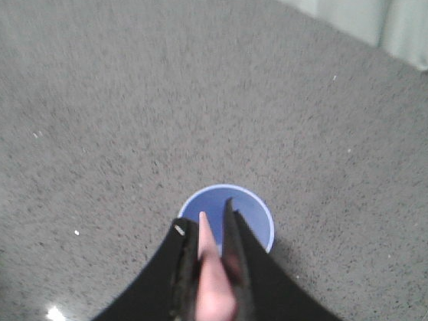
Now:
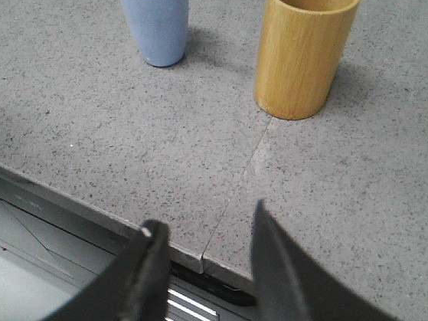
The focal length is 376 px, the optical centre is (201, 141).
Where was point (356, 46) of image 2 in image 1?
out of view
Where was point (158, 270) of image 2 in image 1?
on the gripper
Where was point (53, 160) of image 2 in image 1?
out of view
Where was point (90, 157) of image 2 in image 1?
out of view
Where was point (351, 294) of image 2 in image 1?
on the gripper
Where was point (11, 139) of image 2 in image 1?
out of view
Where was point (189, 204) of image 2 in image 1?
out of view
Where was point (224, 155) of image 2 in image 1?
out of view
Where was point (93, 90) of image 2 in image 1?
hidden
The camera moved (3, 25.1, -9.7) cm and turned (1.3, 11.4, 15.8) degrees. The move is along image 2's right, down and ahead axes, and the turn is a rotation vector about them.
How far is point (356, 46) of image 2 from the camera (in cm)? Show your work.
In image 1: out of view, so can't triangulate
Estimated depth ≈ 48.0 cm
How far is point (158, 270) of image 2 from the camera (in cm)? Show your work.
In image 1: it moves with the camera, so can't triangulate
Estimated depth ≈ 9.2 cm
